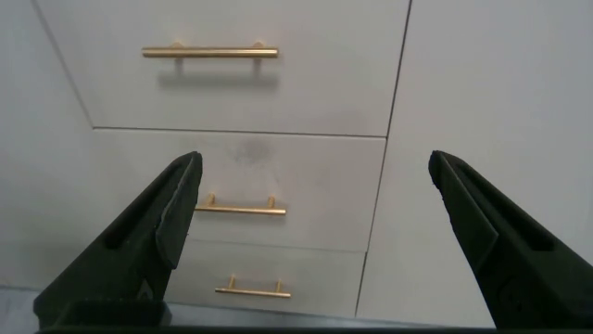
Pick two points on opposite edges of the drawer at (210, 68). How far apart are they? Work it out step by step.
Physical span ≈ 40.6 cm
Edges: (68, 68), (397, 68)
Apparent span = 397 - 68 = 329 px
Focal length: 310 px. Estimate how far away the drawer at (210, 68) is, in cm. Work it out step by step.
Depth = focal length · physical span / apparent span = 310 · 40.6 / 329 = 38.3 cm
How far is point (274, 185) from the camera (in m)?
0.490
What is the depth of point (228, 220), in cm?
54.8
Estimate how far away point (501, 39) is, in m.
0.337
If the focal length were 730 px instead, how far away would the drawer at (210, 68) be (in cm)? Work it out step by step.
Depth = focal length · physical span / apparent span = 730 · 40.6 / 329 = 90.1 cm
